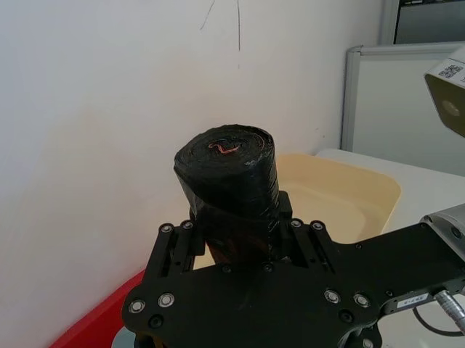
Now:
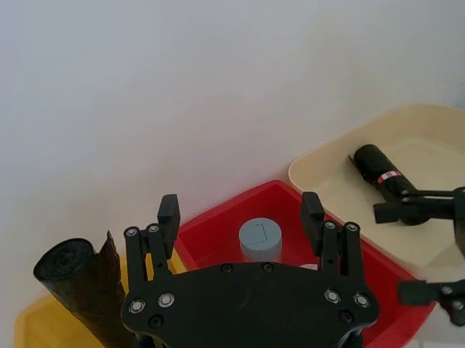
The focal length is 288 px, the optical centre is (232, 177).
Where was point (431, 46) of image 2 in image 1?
[283, 105]
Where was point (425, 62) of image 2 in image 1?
[282, 119]
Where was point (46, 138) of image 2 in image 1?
out of view
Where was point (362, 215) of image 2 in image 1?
hidden
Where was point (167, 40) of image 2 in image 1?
out of view
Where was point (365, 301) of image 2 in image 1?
on the gripper
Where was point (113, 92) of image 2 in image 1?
out of view
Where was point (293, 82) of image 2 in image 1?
[154, 164]
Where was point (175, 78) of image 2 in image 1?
[3, 194]
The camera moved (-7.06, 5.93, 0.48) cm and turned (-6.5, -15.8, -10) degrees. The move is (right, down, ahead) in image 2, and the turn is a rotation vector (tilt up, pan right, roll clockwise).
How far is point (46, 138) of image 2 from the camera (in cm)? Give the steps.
Match in image 1: out of view, so can't triangulate
Depth by eye ≈ 27.5 cm
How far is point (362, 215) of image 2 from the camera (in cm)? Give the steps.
Match in image 1: hidden, so can't triangulate
Depth by eye ≈ 44.2 cm
